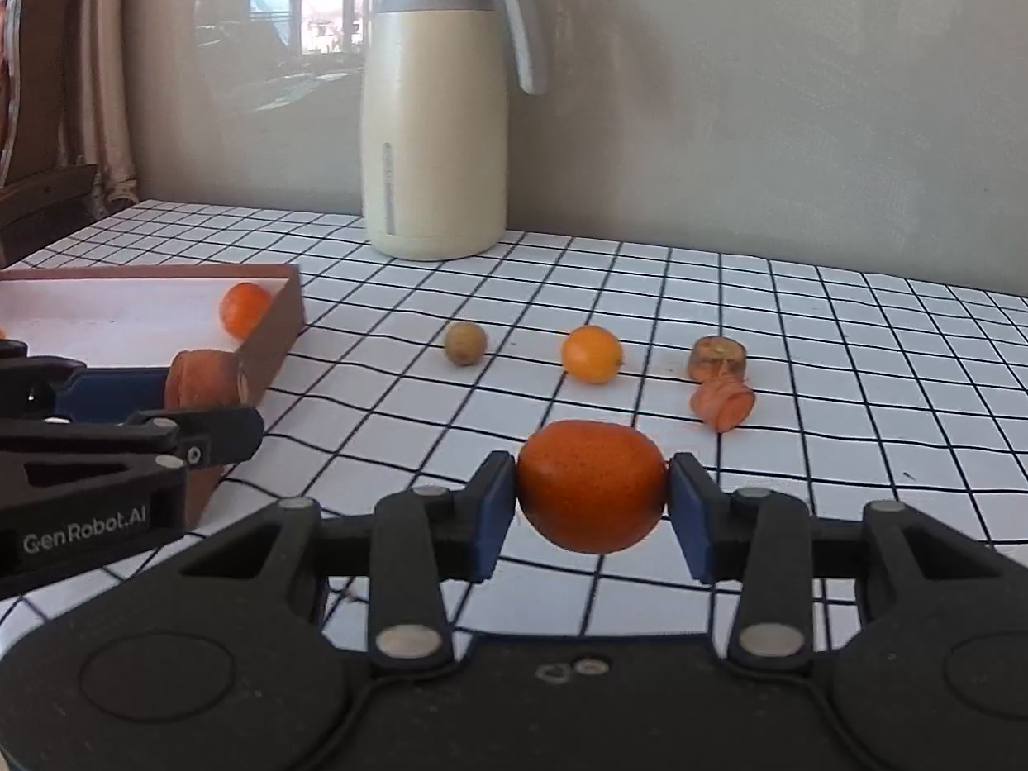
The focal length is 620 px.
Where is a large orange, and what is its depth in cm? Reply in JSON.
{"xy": [591, 483], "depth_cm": 13.1}
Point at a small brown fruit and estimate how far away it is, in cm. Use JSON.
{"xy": [467, 342], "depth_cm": 36.3}
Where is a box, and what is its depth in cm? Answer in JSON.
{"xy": [100, 316], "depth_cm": 37.3}
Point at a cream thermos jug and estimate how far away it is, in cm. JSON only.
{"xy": [435, 62], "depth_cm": 45.3}
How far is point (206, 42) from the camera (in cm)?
61.4
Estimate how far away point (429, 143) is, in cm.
47.5
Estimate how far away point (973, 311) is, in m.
0.490
